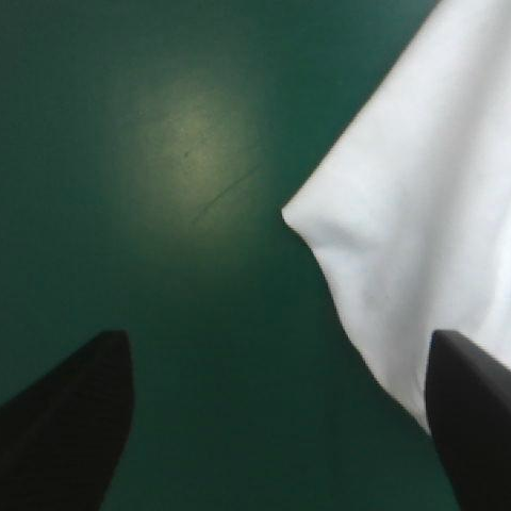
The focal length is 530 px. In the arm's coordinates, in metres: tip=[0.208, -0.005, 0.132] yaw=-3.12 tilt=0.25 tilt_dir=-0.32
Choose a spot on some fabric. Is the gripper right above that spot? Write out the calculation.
Fabric: pixel (460, 210)
Spot straight below the gripper: (323, 275)
Error right in the image ≈ 0.042 m
Error up in the image ≈ 0.023 m
Image right, in the arm's axes = (cos(yaw), sin(yaw)) = (cos(-3.12), sin(-3.12)) = (-1.000, -0.022)
Image up, in the arm's axes = (-sin(yaw), cos(yaw)) = (0.022, -1.000)
Move = error right · image right + error up · image up = 0.042 · (-1.000, -0.022) + 0.023 · (0.022, -1.000) = (-0.041, -0.024) m
New position = tip + move = (0.208, -0.005) + (-0.041, -0.024) = (0.167, -0.029) m
Distance to move = √((-0.041)² + (-0.024)²) = 0.048 m
Lined up (within 0.02 m)? 0.048 ≥ 0.02, so no
